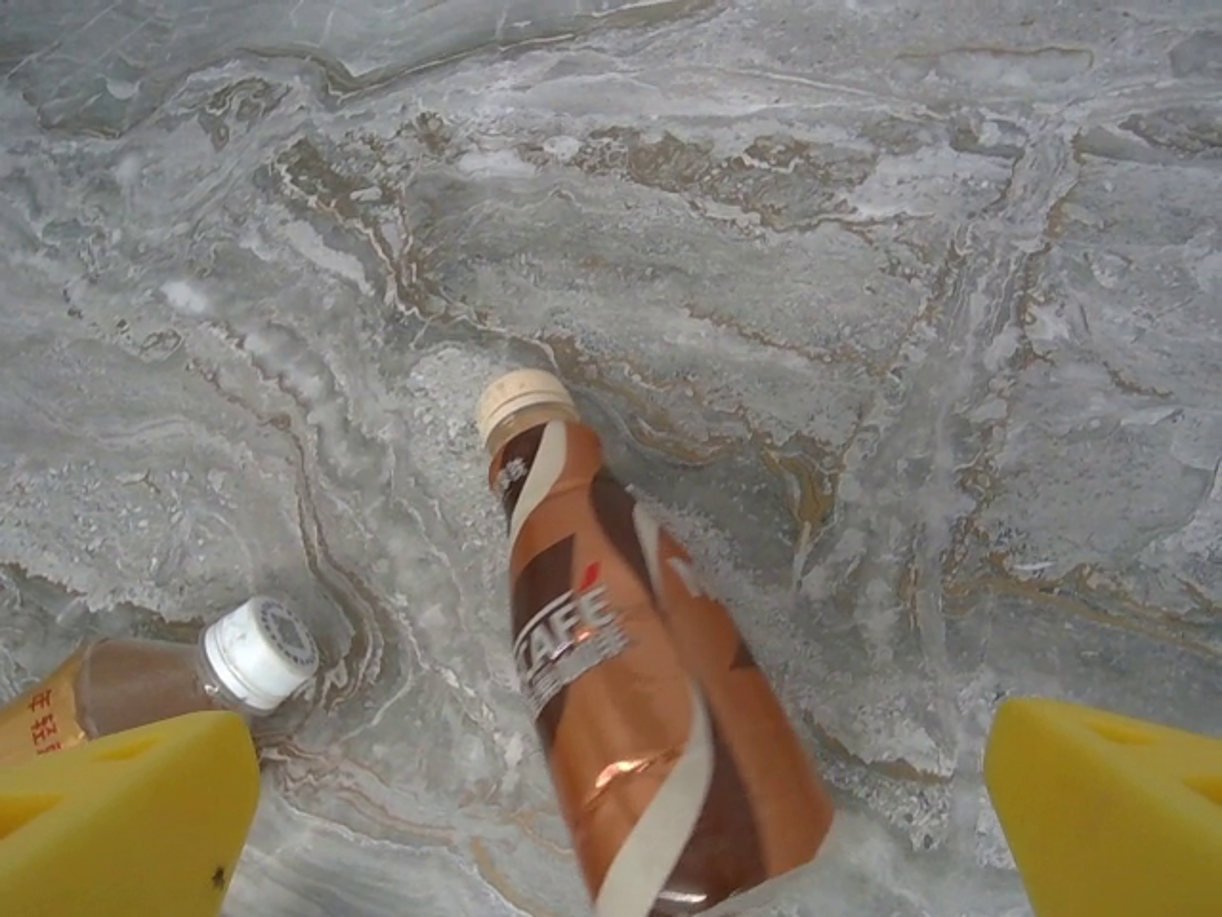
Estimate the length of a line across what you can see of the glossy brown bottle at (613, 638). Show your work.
True size ≈ 5.1 cm
Edges: (521, 681), (709, 595)
Size in the image = √((709 - 521)² + (681 - 595)²) = 207 px
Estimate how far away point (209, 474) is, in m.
0.298
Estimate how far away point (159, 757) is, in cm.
7.7
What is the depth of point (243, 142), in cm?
37.6
